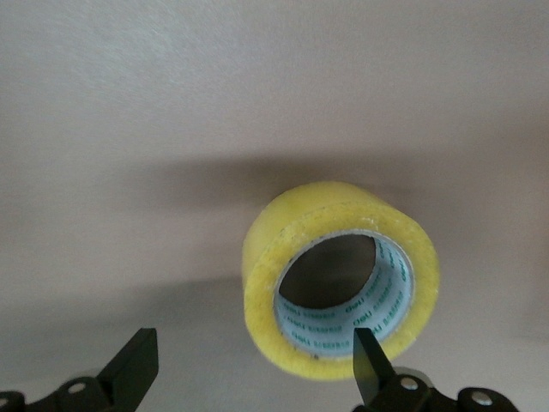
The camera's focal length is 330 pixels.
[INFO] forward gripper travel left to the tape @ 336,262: 6 cm
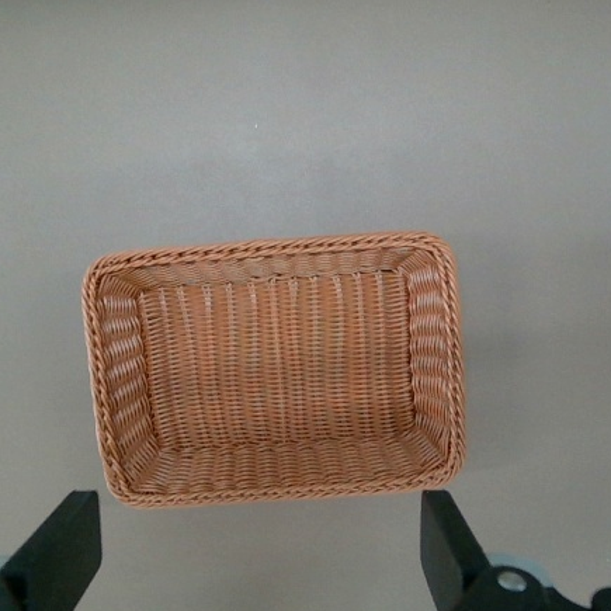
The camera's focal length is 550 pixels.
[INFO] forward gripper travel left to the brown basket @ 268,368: 39 cm
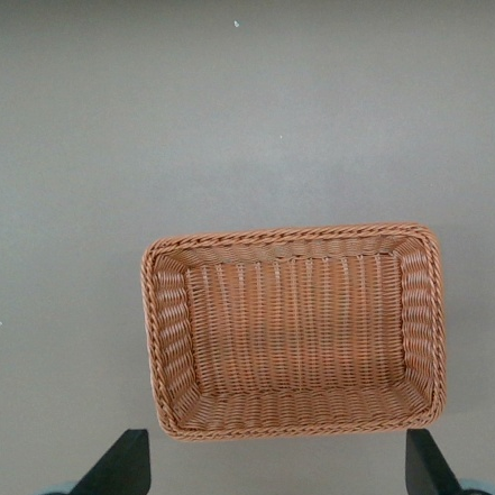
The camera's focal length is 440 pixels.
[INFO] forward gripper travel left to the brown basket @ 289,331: 39 cm
